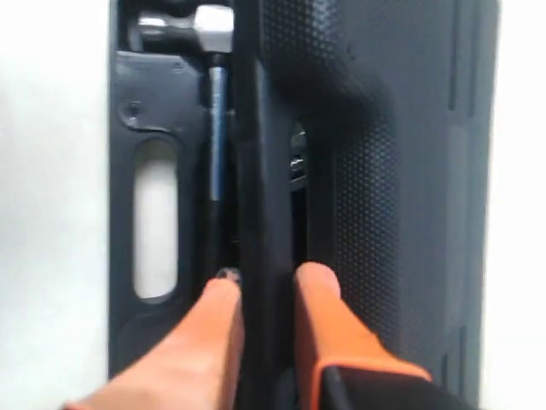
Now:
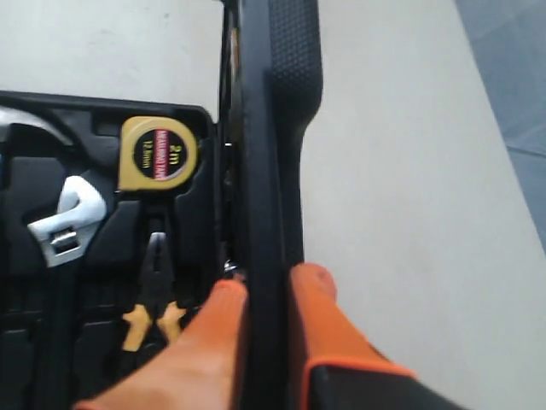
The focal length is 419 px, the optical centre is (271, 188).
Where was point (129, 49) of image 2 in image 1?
out of view
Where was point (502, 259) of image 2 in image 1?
out of view
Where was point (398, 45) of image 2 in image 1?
out of view
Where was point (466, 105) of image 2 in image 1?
out of view
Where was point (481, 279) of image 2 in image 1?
out of view
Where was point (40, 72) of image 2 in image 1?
out of view
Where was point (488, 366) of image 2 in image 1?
out of view
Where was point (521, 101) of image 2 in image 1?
out of view
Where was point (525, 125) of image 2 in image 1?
out of view
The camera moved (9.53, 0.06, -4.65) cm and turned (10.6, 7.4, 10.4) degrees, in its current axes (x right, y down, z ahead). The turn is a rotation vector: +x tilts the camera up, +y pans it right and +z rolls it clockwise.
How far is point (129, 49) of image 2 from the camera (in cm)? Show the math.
In image 1: out of view, so can't triangulate
Estimated depth ≈ 33.0 cm
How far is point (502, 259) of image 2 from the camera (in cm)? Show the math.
In image 1: out of view, so can't triangulate
Estimated depth ≈ 43.9 cm
